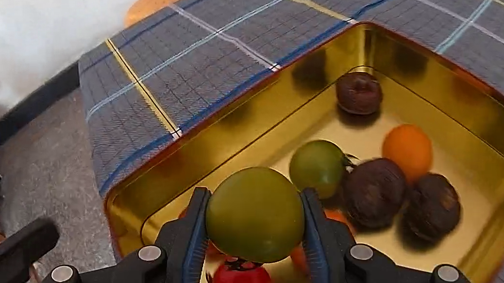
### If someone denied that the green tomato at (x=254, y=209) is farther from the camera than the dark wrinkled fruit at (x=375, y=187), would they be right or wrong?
Right

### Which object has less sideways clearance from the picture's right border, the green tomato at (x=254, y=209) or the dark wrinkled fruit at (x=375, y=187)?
The dark wrinkled fruit

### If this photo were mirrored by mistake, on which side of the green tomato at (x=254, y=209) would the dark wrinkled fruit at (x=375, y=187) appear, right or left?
Left

